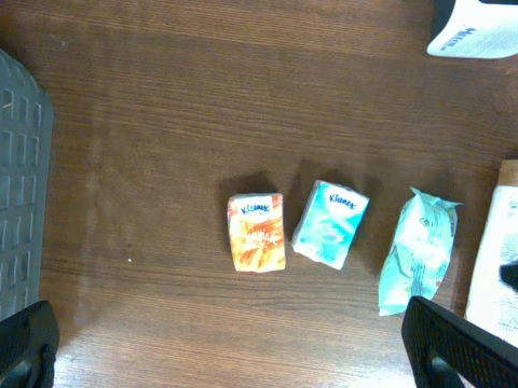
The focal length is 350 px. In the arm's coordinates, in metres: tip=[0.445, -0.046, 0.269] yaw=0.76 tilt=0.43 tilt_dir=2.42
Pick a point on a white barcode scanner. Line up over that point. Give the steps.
White barcode scanner: pixel (485, 28)
Spot straight below the gripper: (242, 223)
Gap right in the image ≈ 0.209 m
Gap up in the image ≈ 0.176 m
Image right, in the arm's axes = (cos(yaw), sin(yaw)) = (cos(0.76), sin(0.76)) = (0.725, 0.689)
Image up, in the arm's axes = (-sin(yaw), cos(yaw)) = (-0.689, 0.725)
Move = gap right × image right + gap up × image up = 0.209 × (0.725, 0.689) + 0.176 × (-0.689, 0.725) = (0.030, 0.272) m
New position = tip + move = (0.445, -0.046) + (0.030, 0.272) = (0.475, 0.226) m
Distance to move = √(0.030² + 0.272²) = 0.274 m
Lined up before the move (within 0.02 m)? 0.274 ≥ 0.02, so no
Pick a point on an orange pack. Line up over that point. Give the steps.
Orange pack: pixel (255, 209)
Spot straight below the gripper: (242, 223)
Gap right in the image ≈ 0.012 m
Gap up in the image ≈ 0.014 m
Image right, in the arm's axes = (cos(yaw), sin(yaw)) = (cos(0.76), sin(0.76)) = (0.725, 0.689)
Image up, in the arm's axes = (-sin(yaw), cos(yaw)) = (-0.689, 0.725)
Move = gap right × image right + gap up × image up = 0.012 × (0.725, 0.689) + 0.014 × (-0.689, 0.725) = (-0.001, 0.018) m
New position = tip + move = (0.445, -0.046) + (-0.001, 0.018) = (0.444, -0.028) m
Distance to move = √((-0.001)² + 0.018²) = 0.018 m
Lined up before the move (within 0.02 m)? 0.018 < 0.02, so yes
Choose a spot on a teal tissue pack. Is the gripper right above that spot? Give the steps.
Teal tissue pack: pixel (336, 205)
Spot straight below the gripper: (242, 223)
Gap right in the image ≈ 0.090 m
Gap up in the image ≈ 0.019 m
Image right, in the arm's axes = (cos(yaw), sin(yaw)) = (cos(0.76), sin(0.76)) = (0.725, 0.689)
Image up, in the arm's axes = (-sin(yaw), cos(yaw)) = (-0.689, 0.725)
Move = gap right × image right + gap up × image up = 0.090 × (0.725, 0.689) + 0.019 × (-0.689, 0.725) = (0.052, 0.076) m
New position = tip + move = (0.445, -0.046) + (0.052, 0.076) = (0.497, 0.030) m
Distance to move = √(0.052² + 0.076²) = 0.092 m
Lined up (within 0.02 m)? 0.092 ≥ 0.02, so no
